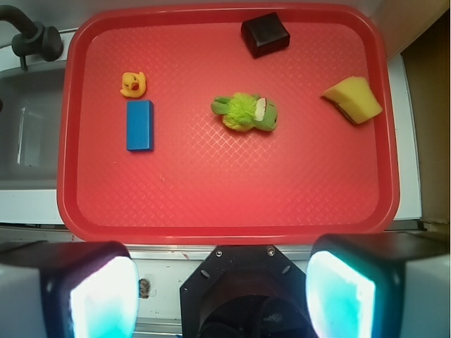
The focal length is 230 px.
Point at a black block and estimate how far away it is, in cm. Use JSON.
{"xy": [266, 34], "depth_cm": 27.6}
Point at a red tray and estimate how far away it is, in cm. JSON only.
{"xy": [225, 204], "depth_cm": 28.4}
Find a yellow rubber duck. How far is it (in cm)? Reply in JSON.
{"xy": [132, 84], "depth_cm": 28.1}
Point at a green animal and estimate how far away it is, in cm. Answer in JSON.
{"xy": [246, 113], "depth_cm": 25.6}
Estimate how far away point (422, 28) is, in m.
0.21
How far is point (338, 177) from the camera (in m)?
0.28
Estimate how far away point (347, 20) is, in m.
0.29
